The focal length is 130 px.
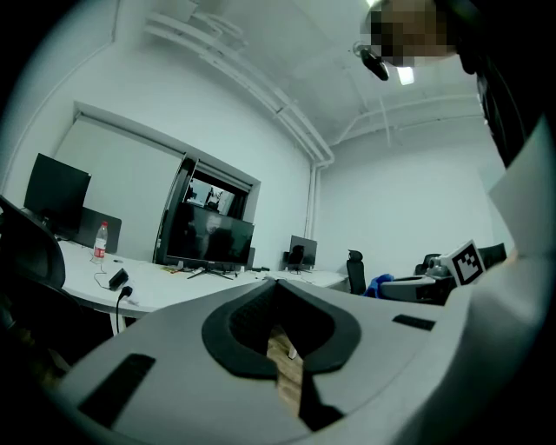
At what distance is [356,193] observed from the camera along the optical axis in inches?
81.58

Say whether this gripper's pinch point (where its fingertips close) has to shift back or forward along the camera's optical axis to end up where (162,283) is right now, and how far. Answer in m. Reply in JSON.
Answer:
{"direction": "forward", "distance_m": 0.388}

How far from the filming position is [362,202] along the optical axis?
197.5cm

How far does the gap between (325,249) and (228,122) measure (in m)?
2.376

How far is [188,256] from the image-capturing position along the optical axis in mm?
748

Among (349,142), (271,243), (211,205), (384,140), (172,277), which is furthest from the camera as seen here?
(349,142)

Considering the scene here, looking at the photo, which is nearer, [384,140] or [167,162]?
[167,162]

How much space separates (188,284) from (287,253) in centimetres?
118.2

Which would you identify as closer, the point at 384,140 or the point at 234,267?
the point at 234,267

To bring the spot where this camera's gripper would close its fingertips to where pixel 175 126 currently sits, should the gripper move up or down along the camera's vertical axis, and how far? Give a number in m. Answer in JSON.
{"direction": "up", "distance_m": 0.863}

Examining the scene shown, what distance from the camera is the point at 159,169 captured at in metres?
0.890

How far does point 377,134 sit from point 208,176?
121.54 inches

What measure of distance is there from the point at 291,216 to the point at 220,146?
1309 mm

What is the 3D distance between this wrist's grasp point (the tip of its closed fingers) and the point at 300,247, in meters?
1.618

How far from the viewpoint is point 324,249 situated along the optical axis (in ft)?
7.328

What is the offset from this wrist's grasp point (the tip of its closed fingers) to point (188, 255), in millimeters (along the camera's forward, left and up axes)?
(643, 587, -195)

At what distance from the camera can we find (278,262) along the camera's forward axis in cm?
168.4

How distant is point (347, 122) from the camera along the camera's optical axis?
82.07 inches

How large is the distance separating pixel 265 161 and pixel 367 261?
82.70 inches

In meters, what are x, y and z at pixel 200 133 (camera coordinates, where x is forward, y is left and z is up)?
(1.014, 0.726, 0.803)

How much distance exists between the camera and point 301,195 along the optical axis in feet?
7.138

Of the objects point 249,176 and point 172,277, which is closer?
point 172,277

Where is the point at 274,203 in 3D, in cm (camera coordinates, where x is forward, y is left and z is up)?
(169.5, 2.2, 18.1)

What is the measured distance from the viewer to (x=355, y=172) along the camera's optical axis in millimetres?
2145

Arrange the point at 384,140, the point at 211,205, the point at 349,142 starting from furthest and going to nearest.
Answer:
the point at 349,142 > the point at 384,140 > the point at 211,205

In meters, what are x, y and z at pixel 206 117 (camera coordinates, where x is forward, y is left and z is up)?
(1.046, 0.716, 1.020)

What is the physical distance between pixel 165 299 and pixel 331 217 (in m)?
2.416
